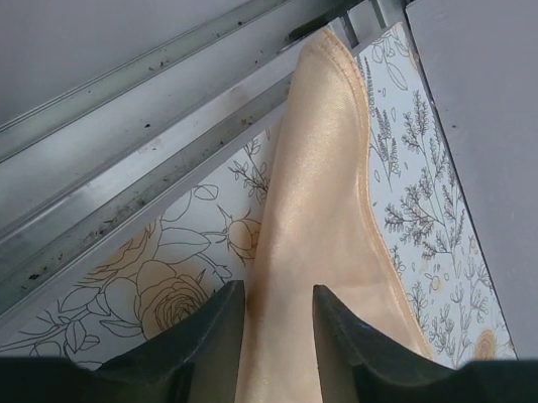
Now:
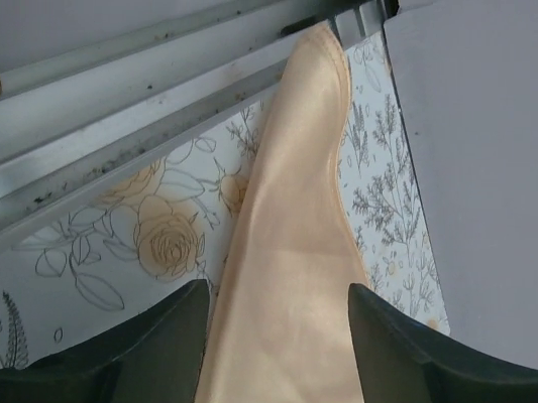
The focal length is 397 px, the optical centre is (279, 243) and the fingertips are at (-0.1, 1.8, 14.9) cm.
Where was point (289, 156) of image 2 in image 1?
[306, 186]
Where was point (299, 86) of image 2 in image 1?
[306, 106]
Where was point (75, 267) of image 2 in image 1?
[71, 356]
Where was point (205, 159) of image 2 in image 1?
[207, 209]
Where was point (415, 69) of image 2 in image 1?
[446, 55]
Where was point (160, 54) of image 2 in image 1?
[156, 87]
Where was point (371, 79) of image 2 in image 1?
[395, 77]
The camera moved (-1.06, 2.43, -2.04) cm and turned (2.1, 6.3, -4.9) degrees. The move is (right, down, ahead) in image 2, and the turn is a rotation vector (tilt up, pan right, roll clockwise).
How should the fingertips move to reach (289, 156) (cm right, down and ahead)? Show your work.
In image 1: (306, 186)
Lens distortion: small
With the camera's turn undone = (306, 186) rotated by (-2.1, -6.3, 4.9) degrees = (266, 202)
Disparity in y = 202 - 156 = 46 px
Pixels from centre = 202 - 243 = -41 px
Depth = (focal length * move down - pixels from centre * move ahead) / disparity = (397 * 2.43 - (-41) * (-2.04)) / 46 = (964.71 - 83.64) / 46 = 881.07 / 46 = 19.2 cm
Right of the camera = (x - centre x) * depth / focal length = (289 - 279) * 19.2 / 397 = 0.5 cm
Down from the camera = (y - centre y) * depth / focal length = (156 - 243) * 19.2 / 397 = -4.2 cm
From the fingertips = (right, down, depth) - fingertips = (0.5, -4.2, 19.2) - (-0.1, 1.8, 14.9) = (0.6, -6.0, 4.3) cm
Would the fingertips close on that exact spot? no
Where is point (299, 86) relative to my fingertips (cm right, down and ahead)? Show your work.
In image 1: (306, 106)
Lens distortion: small
With the camera's turn undone = (306, 106) rotated by (-2.1, -6.3, 4.9) degrees = (273, 123)
Disparity in y = 123 - 86 = 37 px
Pixels from centre = 123 - 243 = -120 px
Depth = (focal length * move down - pixels from centre * move ahead) / disparity = (397 * 2.43 - (-120) * (-2.04)) / 37 = (964.71 - 244.8) / 37 = 719.91 / 37 = 19.5 cm
Right of the camera = (x - centre x) * depth / focal length = (299 - 279) * 19.5 / 397 = 1.0 cm
Down from the camera = (y - centre y) * depth / focal length = (86 - 243) * 19.5 / 397 = -7.7 cm
From the fingertips = (right, down, depth) - fingertips = (1.0, -7.7, 19.5) - (-0.1, 1.8, 14.9) = (1.1, -9.5, 4.6) cm
Would the fingertips close on that exact spot? no
